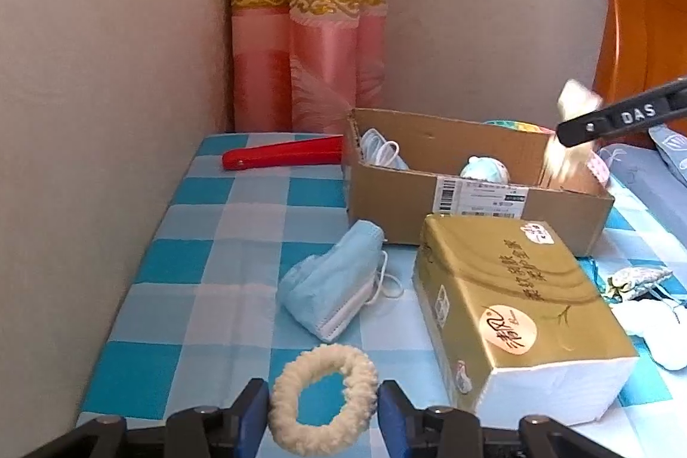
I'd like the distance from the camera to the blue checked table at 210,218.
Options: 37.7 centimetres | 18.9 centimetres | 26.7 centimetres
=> 37.7 centimetres
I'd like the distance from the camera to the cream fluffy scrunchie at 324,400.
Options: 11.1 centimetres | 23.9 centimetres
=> 23.9 centimetres
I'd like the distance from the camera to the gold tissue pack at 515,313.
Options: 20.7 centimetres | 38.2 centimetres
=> 20.7 centimetres
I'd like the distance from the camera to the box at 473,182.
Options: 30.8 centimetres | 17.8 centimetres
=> 30.8 centimetres
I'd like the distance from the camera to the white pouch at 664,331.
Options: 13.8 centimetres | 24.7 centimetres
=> 24.7 centimetres
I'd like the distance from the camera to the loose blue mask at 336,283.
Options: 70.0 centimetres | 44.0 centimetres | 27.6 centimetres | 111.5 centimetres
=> 27.6 centimetres
